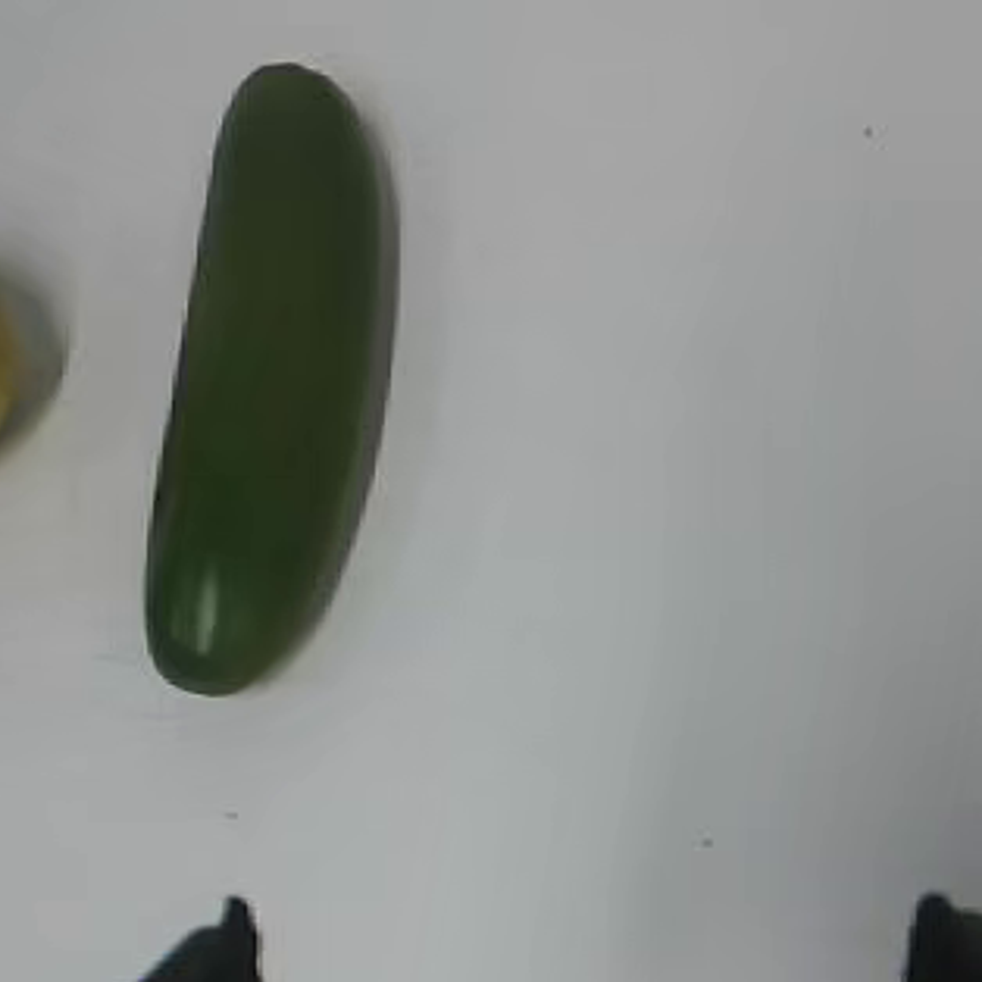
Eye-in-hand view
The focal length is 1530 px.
grip width for the green cucumber at <270, 430>: 0.05m
